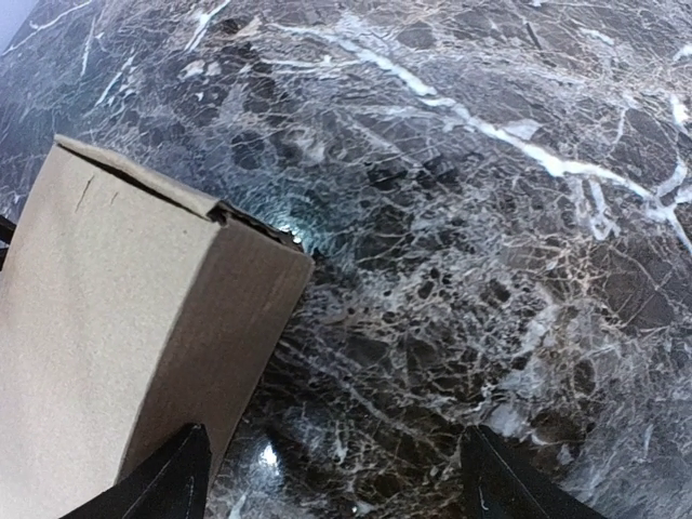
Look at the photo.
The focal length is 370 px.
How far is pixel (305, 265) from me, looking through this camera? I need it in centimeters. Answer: Around 11.6 cm.
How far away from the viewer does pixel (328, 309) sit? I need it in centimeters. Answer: Around 11.8 cm.
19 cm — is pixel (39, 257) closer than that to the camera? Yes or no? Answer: Yes.
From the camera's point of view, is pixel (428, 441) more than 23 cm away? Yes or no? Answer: No.
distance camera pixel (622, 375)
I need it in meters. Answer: Around 0.087 m.
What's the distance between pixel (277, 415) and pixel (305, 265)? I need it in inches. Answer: Around 2.0 in.
